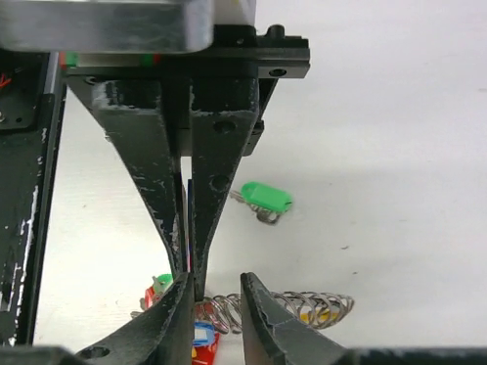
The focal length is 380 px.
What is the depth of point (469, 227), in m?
0.336
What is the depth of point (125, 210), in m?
0.356
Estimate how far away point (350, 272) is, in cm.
32.5
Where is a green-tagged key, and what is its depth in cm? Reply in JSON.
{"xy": [267, 201], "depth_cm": 35.2}
